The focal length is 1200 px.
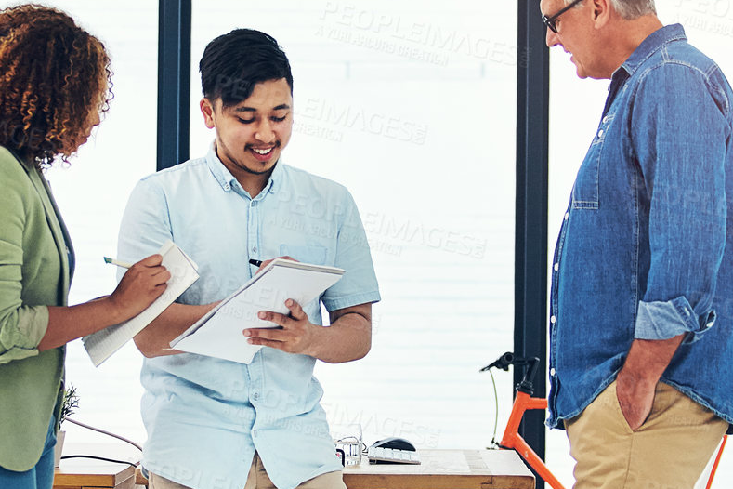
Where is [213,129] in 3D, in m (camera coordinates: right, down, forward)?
(-0.29, -0.21, 2.23)

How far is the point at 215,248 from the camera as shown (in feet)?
7.10

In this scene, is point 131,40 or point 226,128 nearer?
point 226,128

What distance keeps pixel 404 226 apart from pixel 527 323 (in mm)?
446

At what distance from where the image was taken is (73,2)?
347 cm

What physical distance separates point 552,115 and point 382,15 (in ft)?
1.86

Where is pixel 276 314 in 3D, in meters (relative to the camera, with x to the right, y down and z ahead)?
(-0.16, 0.12, 2.06)

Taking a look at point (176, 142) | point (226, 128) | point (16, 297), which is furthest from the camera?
point (176, 142)

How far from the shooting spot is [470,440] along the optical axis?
11.3ft

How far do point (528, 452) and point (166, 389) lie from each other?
150cm

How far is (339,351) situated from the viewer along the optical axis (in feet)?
7.19

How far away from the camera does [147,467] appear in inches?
82.1

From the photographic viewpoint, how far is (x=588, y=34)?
2.12 metres

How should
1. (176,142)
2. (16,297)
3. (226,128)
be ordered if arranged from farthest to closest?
(176,142), (226,128), (16,297)

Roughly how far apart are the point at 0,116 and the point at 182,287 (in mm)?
411

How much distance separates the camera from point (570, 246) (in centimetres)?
207

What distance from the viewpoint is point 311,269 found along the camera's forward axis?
1979 mm

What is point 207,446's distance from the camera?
2.05 meters

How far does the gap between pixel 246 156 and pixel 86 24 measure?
1480 millimetres

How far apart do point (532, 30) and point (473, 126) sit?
32cm

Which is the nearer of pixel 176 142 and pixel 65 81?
pixel 65 81

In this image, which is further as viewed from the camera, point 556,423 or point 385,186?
point 385,186

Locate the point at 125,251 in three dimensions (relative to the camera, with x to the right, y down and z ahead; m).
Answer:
(-0.44, 0.01, 2.15)
